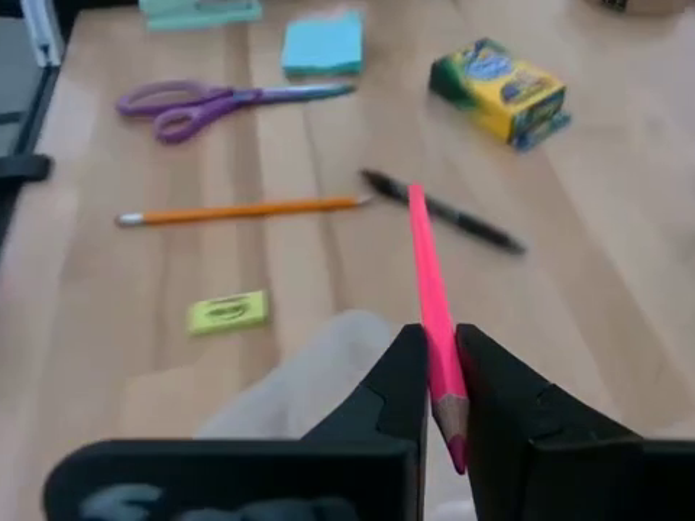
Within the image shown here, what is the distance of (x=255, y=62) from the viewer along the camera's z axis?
1.555 ft

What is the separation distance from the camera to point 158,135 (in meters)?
0.407

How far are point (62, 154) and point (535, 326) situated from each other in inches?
15.48

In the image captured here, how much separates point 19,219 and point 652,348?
447mm

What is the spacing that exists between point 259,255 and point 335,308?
0.070 m

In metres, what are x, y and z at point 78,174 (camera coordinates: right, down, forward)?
(-0.212, -0.068, 0.392)

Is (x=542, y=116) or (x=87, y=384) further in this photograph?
(x=542, y=116)

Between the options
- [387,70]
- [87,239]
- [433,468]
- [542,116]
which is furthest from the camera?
[387,70]

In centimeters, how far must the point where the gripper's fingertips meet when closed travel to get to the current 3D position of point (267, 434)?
18.1

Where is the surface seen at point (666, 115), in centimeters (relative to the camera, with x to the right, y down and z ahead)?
(29.1, -13.3, 40.0)

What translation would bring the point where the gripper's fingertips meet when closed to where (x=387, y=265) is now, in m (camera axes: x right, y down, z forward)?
(0.007, -0.016, 0.215)

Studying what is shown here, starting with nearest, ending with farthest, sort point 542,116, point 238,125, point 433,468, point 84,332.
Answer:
point 433,468 < point 84,332 < point 542,116 < point 238,125

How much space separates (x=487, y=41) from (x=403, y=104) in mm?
103

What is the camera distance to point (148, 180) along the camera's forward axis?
0.384m

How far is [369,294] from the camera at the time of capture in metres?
0.310

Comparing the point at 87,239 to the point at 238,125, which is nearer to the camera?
the point at 87,239

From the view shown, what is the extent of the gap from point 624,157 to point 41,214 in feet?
1.511

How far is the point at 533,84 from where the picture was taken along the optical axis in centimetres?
38.9

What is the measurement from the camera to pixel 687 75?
1.420 ft

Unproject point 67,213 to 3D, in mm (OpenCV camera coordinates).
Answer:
(-207, -35, 367)

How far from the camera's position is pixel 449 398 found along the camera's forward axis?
0.085 m

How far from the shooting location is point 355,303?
0.306 meters

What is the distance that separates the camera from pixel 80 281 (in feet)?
1.082

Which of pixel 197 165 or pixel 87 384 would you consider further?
pixel 197 165

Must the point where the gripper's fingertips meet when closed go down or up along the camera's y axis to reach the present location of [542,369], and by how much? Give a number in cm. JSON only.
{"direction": "down", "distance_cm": 4.6}

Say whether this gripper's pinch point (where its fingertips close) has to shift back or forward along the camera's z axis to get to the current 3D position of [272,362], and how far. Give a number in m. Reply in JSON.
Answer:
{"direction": "forward", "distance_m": 0.179}

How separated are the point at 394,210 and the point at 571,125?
0.187m
